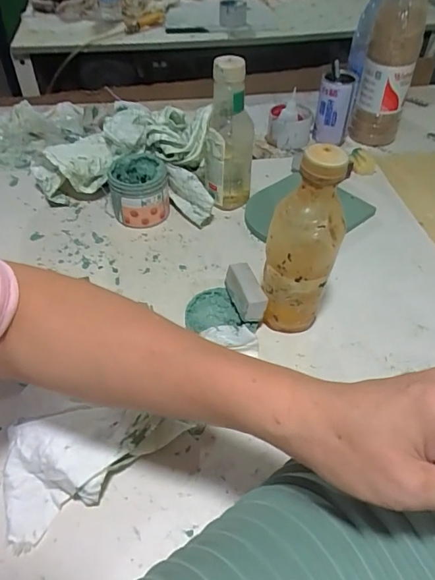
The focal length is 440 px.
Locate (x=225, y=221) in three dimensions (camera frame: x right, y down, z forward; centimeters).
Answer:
(1.1, -10.3, 65.9)

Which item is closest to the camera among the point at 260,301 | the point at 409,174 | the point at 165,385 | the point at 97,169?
the point at 165,385

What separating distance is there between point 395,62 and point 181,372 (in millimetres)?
712

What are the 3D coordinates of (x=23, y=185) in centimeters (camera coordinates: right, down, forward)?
(-31.0, -16.7, 70.3)

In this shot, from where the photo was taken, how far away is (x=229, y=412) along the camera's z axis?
0.25m

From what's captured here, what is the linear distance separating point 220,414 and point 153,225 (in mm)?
429

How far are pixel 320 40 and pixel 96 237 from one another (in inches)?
40.04

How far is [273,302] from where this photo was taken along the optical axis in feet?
1.57

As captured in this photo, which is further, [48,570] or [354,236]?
[354,236]

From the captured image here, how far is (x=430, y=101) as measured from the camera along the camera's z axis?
97.4cm

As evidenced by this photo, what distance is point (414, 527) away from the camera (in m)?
0.25

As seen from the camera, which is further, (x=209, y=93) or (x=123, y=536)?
(x=209, y=93)

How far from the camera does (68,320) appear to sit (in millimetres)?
281

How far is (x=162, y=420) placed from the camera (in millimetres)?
404

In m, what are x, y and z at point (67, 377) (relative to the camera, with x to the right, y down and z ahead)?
(-0.098, 0.058, 0.288)

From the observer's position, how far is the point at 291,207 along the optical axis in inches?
16.09

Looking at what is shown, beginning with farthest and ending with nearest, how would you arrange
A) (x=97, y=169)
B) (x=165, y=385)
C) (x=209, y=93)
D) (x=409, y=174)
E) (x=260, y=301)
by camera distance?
(x=209, y=93)
(x=409, y=174)
(x=97, y=169)
(x=260, y=301)
(x=165, y=385)

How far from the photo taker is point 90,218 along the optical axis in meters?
0.65

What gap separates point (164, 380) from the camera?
26.3cm

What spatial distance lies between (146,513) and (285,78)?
35.14 inches

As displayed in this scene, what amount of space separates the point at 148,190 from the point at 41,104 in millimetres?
549

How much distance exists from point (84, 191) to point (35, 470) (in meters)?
0.42
